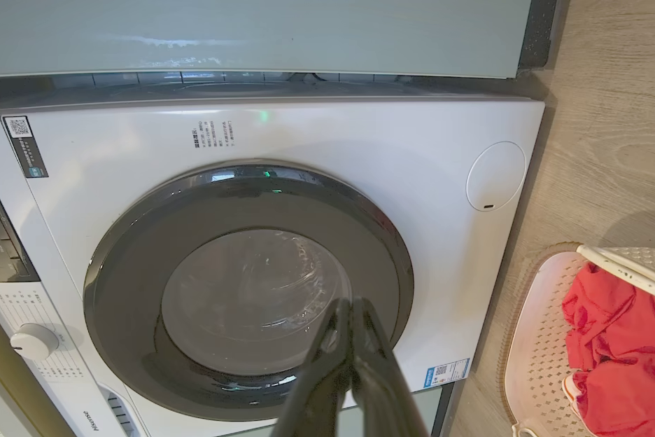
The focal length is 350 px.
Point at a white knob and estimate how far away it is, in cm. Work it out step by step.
Position in the image: (33, 340)
Endpoints: (19, 328), (49, 355)
Apparent size = √((49 − 19)² + (355 − 328)²) = 40 px
Real size ≈ 5.4 cm
Distance = focal length × real size / apparent size = 350 × 5.4 / 40 = 47.3 cm
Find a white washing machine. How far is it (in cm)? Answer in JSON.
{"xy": [164, 216], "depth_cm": 41.1}
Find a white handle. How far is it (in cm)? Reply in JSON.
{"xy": [618, 265], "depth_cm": 29.5}
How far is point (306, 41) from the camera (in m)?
0.408
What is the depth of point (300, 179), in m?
0.425
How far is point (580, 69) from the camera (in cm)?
48.5
